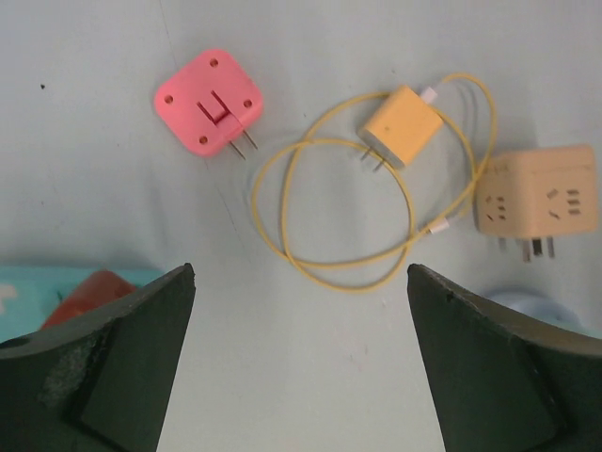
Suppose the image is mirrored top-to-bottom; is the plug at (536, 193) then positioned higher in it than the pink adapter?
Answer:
Yes
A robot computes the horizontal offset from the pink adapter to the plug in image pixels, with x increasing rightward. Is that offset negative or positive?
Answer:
Positive
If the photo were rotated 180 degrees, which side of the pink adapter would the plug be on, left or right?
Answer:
Left
